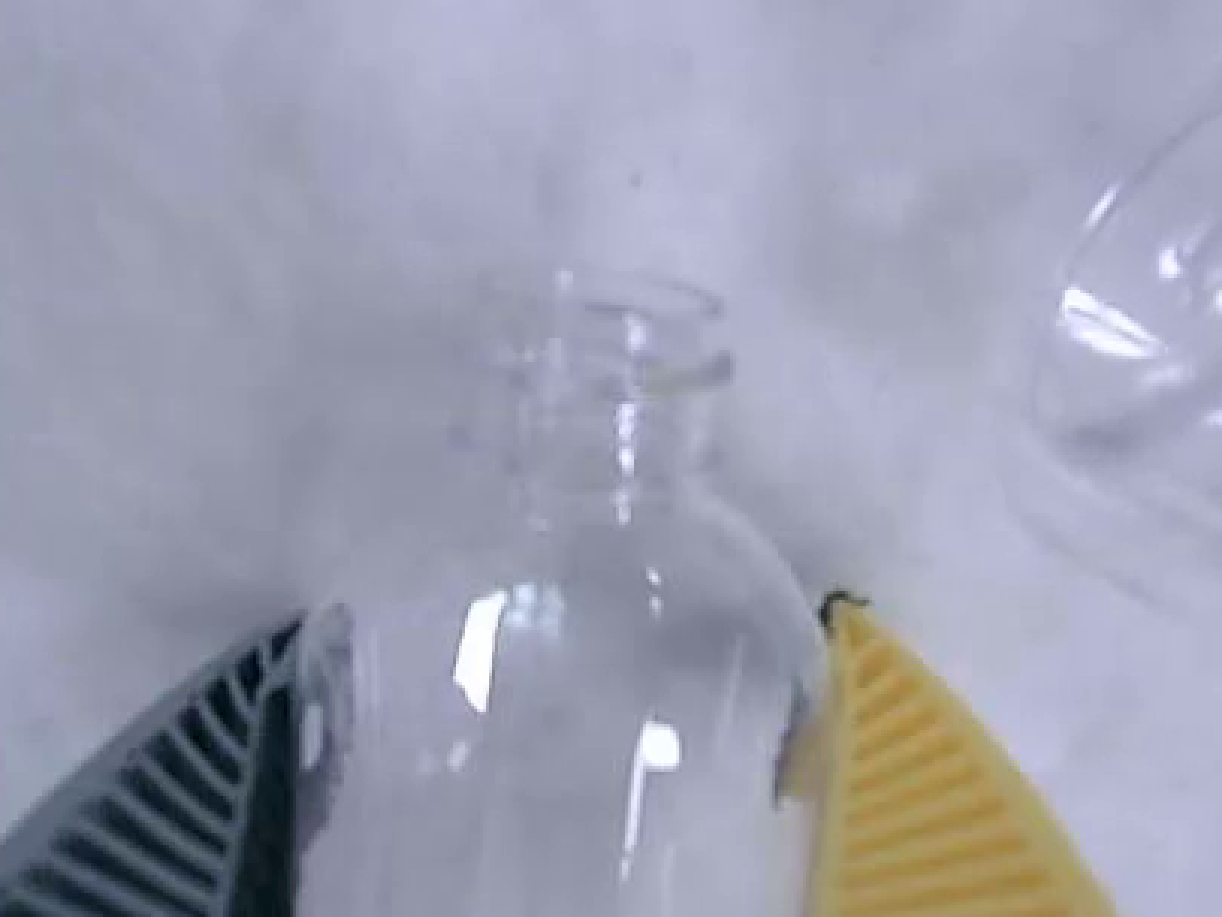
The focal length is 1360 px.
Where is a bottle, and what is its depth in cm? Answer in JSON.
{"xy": [553, 903], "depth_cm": 13.0}
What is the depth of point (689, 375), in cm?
12.4
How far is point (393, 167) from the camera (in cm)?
11.6
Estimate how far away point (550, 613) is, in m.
0.13
